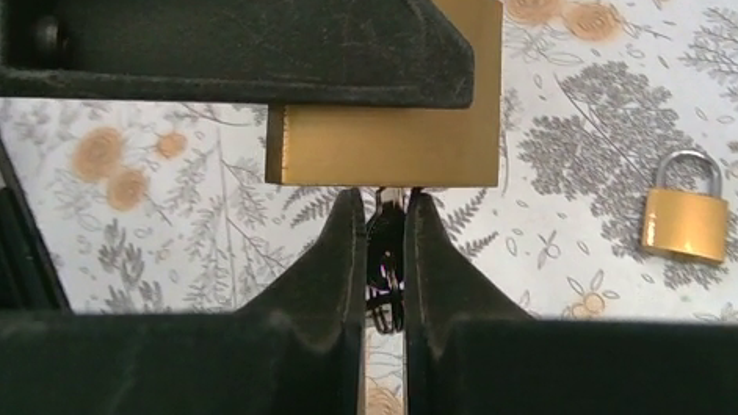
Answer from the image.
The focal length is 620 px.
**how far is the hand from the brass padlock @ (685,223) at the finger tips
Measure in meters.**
~0.199m

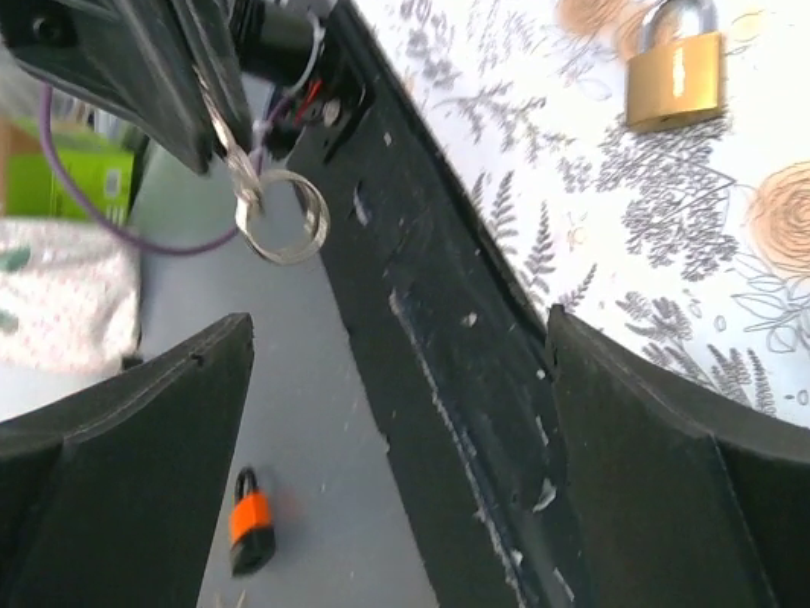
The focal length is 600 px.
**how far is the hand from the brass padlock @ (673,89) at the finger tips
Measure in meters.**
~0.153m

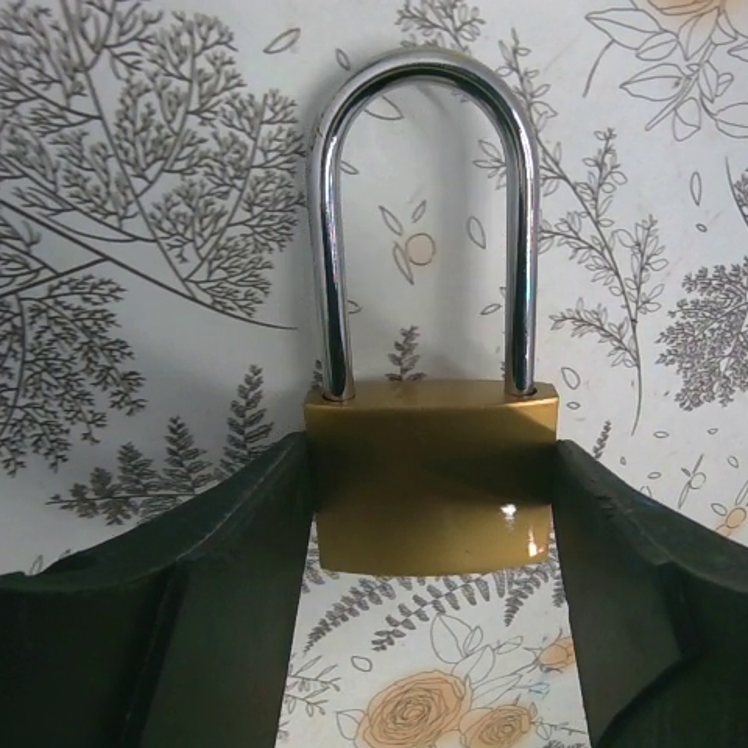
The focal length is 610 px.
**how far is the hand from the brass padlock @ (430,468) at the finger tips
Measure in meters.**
~0.012m

